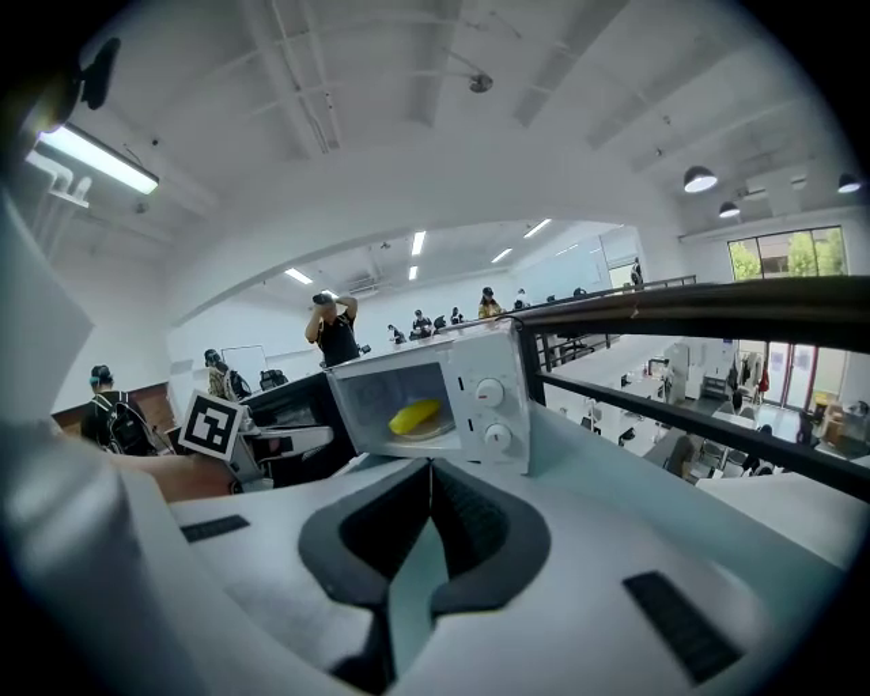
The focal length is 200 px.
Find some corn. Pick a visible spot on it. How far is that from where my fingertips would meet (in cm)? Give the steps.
Where the fingertips would meet: pixel (422, 449), depth ≈ 10.7 cm
Corn: pixel (415, 415), depth ≈ 48.3 cm
Forward = object depth - fingertip depth = 48.3 - 10.7 = 37.6 cm
Right of the fingertips ≈ -4.2 cm
Down from the fingertips ≈ 9.8 cm
Total distance = sqrt(forward^2 + right^2 + down^2) = sqrt(37.6^2 + (-4.2)^2 + 9.8^2) = 39.1 cm
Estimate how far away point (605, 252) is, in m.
3.704
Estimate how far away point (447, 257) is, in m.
5.041
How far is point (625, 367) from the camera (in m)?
2.454
